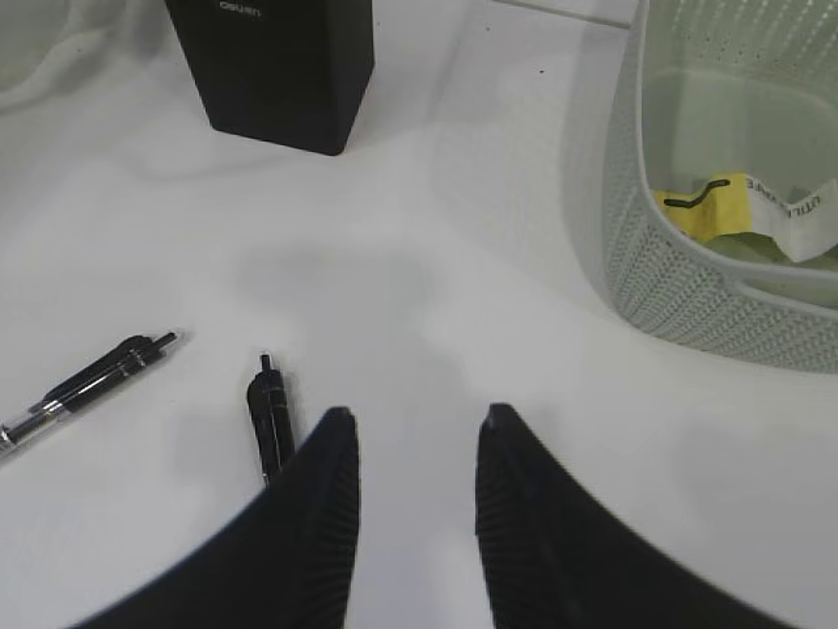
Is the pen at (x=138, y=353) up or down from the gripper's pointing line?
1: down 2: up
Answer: 1: down
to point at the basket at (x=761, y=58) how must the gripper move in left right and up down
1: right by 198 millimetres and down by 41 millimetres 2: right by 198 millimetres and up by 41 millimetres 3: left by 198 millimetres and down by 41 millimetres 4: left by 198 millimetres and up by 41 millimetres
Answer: 2: right by 198 millimetres and up by 41 millimetres
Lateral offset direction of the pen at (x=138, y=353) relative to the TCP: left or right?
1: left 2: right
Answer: 1: left
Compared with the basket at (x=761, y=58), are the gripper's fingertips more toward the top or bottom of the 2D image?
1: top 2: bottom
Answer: 2: bottom
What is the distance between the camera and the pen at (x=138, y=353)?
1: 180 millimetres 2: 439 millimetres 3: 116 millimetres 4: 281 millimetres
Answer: 4: 281 millimetres
